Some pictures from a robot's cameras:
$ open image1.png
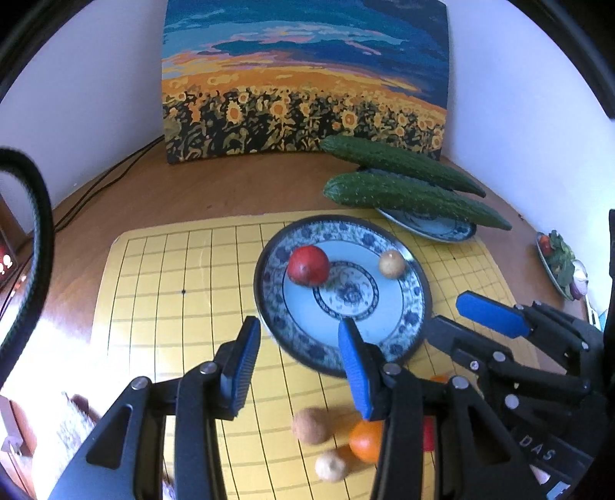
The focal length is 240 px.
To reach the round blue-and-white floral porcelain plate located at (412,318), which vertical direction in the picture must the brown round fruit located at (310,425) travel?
up
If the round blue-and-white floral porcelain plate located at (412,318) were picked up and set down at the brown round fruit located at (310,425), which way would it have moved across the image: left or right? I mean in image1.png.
left
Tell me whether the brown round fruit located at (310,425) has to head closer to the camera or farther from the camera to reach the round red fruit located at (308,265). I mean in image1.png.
farther
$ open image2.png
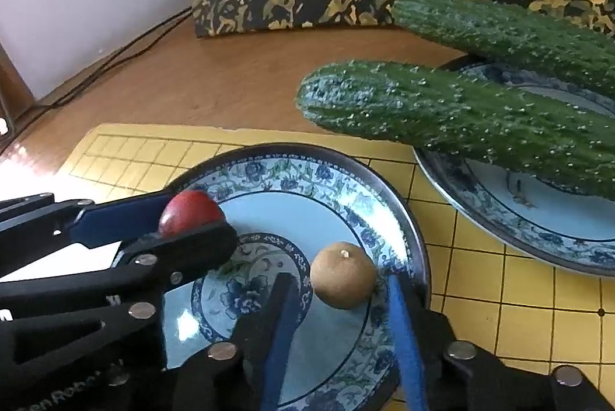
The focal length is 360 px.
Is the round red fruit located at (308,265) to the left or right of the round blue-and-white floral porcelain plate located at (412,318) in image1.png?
left
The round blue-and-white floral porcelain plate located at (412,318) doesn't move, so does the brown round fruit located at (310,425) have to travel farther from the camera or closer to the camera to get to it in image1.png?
farther
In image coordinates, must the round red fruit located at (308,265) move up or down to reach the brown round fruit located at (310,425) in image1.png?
down
